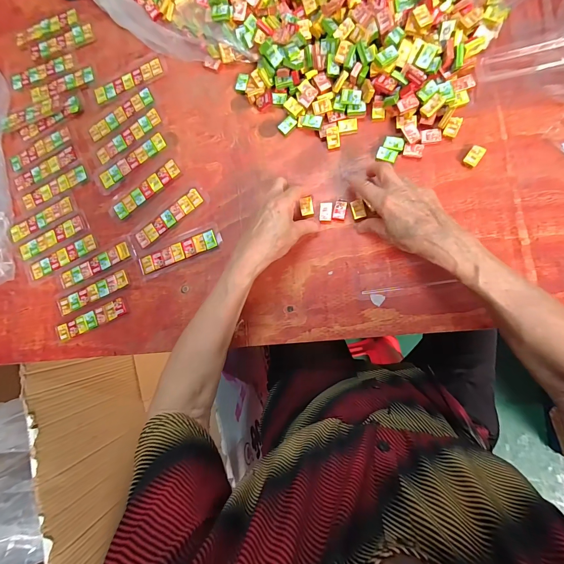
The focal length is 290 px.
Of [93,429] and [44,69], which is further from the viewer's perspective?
[93,429]

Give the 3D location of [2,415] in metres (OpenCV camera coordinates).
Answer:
(-0.672, 0.322, 0.708)

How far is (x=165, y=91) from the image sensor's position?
0.463 metres

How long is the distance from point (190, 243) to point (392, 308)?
299mm

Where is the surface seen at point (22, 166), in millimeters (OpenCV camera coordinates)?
(-439, -196, 498)

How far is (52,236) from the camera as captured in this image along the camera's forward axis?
0.474 metres

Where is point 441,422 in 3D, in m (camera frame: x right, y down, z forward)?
(0.218, 0.193, 0.402)

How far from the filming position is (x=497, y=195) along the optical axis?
0.372 metres

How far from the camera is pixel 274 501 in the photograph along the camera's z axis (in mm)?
249

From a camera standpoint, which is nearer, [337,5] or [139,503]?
[139,503]

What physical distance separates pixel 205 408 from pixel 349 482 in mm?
172

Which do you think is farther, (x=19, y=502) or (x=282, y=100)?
(x=19, y=502)

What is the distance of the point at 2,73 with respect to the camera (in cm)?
51.9

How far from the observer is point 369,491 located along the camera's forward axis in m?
0.257

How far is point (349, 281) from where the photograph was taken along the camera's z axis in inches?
15.47

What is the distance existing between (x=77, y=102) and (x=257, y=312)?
1.527ft

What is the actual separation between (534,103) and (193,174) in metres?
0.465

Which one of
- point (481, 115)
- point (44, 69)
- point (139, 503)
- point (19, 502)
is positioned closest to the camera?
point (139, 503)

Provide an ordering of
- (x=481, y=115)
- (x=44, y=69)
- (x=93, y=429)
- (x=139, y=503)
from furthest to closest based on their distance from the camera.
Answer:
1. (x=93, y=429)
2. (x=44, y=69)
3. (x=481, y=115)
4. (x=139, y=503)

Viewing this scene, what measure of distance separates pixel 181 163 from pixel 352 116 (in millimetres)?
258

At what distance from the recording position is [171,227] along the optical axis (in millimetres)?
442

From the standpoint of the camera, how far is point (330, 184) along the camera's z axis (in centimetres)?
41.4

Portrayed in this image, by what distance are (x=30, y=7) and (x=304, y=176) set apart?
59.7 cm
